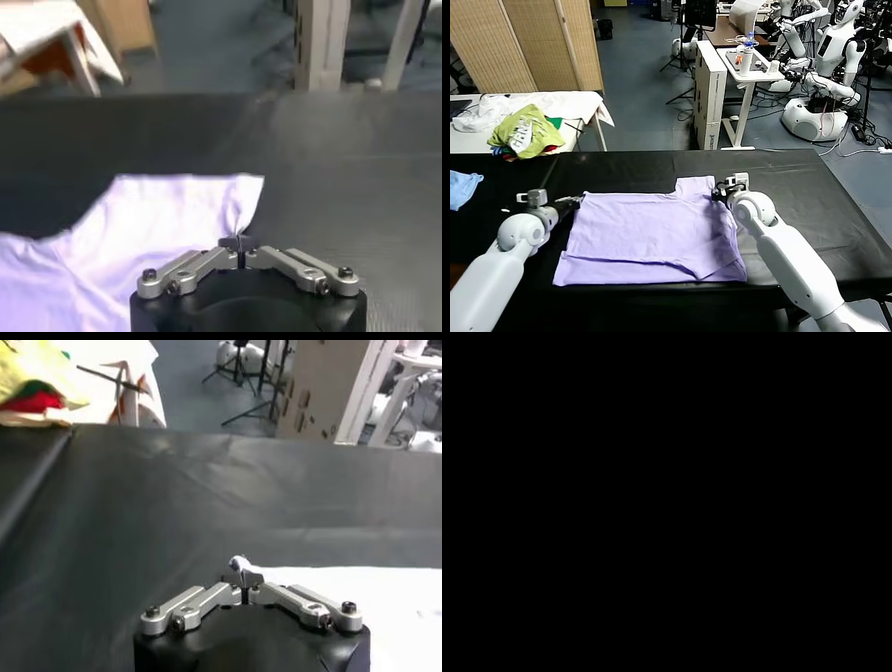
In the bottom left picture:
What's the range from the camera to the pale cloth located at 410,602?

About 23.7 cm.

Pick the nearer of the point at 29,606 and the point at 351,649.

The point at 351,649.

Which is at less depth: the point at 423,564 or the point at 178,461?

The point at 423,564.

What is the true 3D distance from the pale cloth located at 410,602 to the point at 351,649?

About 14.0 cm.

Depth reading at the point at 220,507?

About 30.4 cm.

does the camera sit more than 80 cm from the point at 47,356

No.

